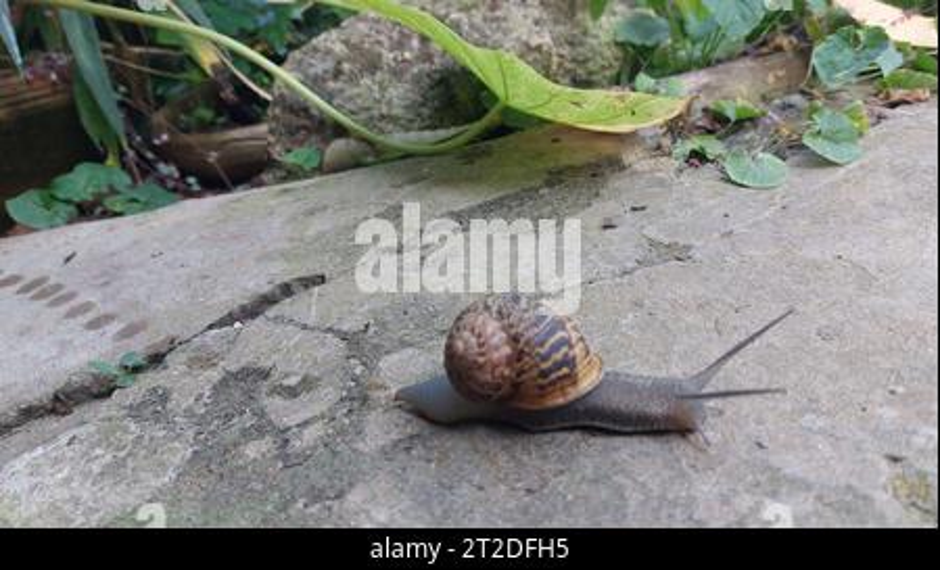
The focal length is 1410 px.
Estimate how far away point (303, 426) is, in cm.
29.3
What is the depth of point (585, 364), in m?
0.281
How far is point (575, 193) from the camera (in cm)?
37.5
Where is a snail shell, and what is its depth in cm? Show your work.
Position in the image: (519, 355)
Edge pixels: (448, 339), (602, 372)
Size in the image = sqrt((602 - 448)^2 + (372 - 339)^2) = 157 px
Actual size: about 3.1 cm
Depth = focal length * actual size / size in the image = 1410 * 3.1 / 157 = 27.8 cm
